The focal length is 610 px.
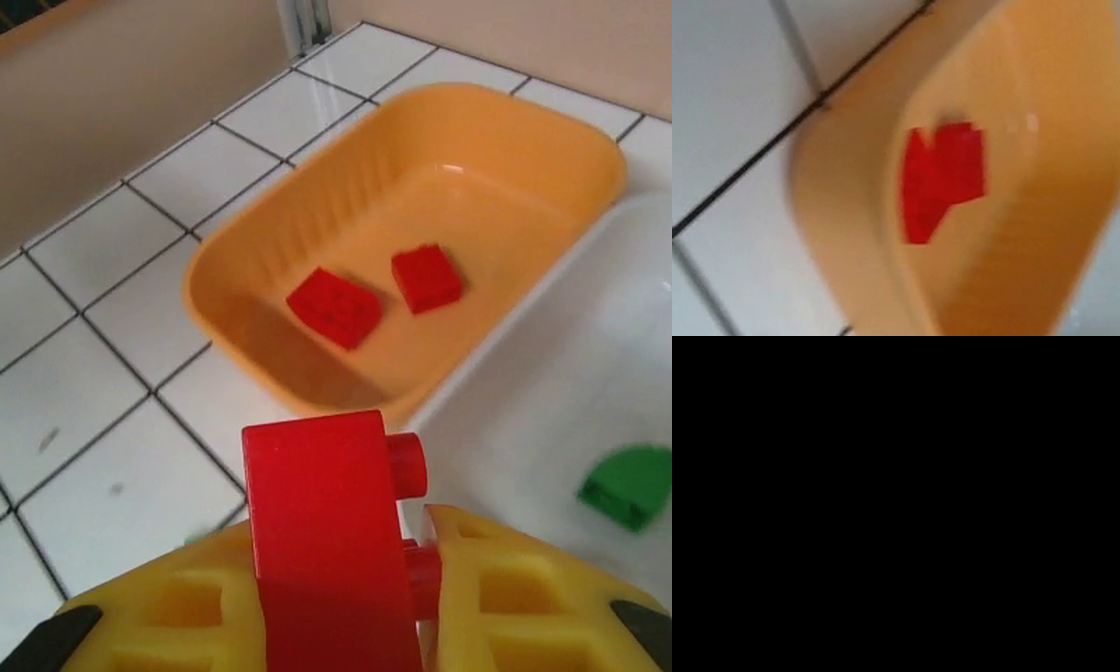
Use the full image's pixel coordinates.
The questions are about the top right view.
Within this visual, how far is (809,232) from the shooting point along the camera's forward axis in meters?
0.254

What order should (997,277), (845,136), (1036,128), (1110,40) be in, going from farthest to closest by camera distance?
1. (1036,128)
2. (1110,40)
3. (997,277)
4. (845,136)

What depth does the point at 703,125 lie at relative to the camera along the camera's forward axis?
0.226 m

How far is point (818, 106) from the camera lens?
0.910ft

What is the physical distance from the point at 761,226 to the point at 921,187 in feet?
0.279

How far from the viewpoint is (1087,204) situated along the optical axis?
397mm

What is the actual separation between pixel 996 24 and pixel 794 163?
0.622 feet

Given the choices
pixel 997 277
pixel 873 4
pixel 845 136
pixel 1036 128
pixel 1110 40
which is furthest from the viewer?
pixel 1036 128

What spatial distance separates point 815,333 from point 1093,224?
19.1cm

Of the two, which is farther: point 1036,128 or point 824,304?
point 1036,128

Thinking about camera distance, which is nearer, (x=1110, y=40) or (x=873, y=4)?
(x=873, y=4)

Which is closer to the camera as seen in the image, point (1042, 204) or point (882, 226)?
point (882, 226)

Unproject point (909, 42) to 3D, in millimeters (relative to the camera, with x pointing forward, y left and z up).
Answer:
(301, -5, 59)

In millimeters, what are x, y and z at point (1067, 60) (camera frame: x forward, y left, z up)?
(404, -103, 65)

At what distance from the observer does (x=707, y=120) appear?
0.747ft

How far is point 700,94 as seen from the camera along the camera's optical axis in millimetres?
225

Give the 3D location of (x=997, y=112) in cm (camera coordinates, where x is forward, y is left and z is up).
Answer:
(40.5, -6.3, 3.4)

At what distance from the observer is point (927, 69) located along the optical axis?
24.1cm

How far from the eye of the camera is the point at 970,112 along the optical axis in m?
0.378

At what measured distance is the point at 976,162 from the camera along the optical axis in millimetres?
352

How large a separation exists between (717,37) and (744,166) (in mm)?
51

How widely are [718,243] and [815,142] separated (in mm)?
58

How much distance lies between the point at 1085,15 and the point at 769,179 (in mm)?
228
